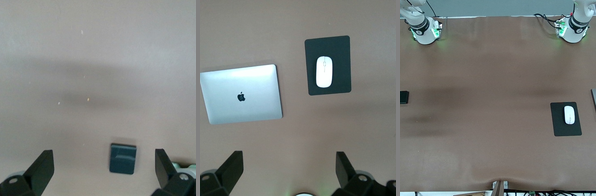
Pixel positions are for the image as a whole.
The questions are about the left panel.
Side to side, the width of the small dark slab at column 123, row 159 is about 72 millimeters.
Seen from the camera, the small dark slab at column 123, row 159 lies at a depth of 488 millimeters.
